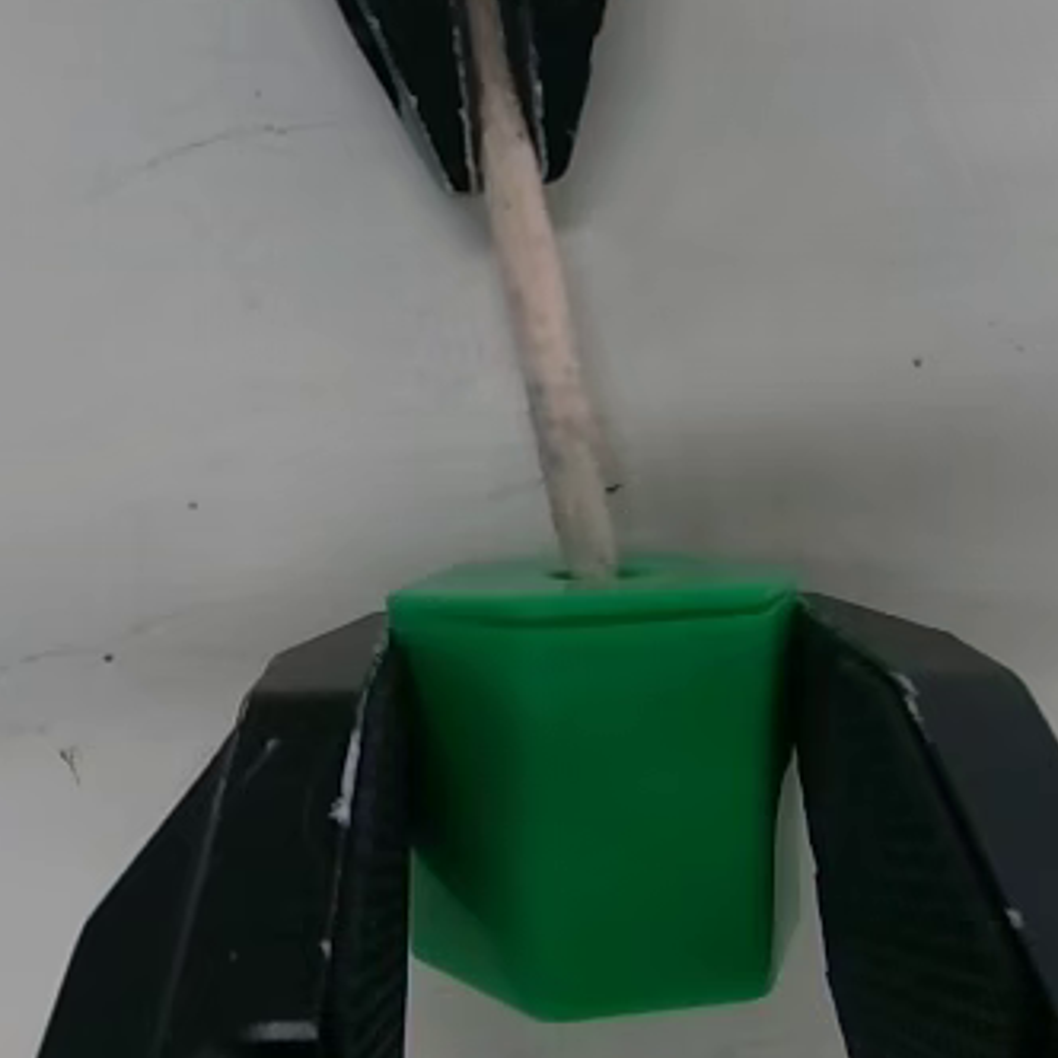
How far into the scene is the green block, counting from the camera? Answer: 83 mm or so.
Hey, how wide's the green block? Answer: About 25 mm across.
